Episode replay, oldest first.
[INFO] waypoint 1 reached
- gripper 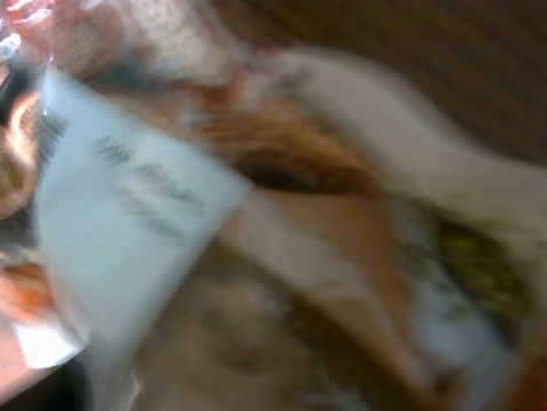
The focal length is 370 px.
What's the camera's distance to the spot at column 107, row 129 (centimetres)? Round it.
7 cm
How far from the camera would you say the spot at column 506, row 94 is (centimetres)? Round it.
7 cm
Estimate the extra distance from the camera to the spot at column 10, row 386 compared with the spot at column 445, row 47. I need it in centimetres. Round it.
4 cm
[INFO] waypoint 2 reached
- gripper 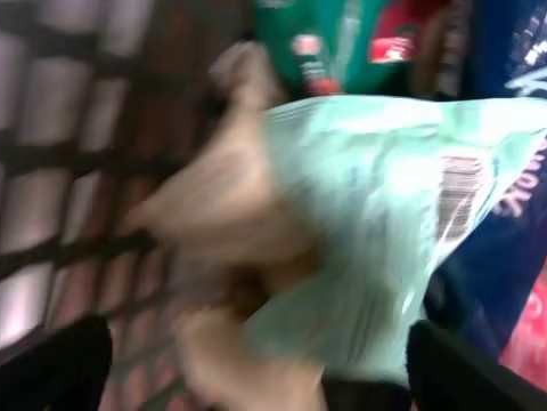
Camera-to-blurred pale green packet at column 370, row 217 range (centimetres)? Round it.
12 cm
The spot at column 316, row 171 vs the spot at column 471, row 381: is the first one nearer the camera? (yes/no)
no
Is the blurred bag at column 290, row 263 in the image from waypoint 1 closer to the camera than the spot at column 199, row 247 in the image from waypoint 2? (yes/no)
yes
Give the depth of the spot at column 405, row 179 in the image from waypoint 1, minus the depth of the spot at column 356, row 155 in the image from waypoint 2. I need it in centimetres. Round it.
-5 cm
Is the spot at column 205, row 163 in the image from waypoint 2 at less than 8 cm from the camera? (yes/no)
no
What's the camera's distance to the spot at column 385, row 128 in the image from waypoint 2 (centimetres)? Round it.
12 cm
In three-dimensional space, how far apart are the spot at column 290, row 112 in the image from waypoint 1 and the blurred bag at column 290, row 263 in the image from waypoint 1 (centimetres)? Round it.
3 cm
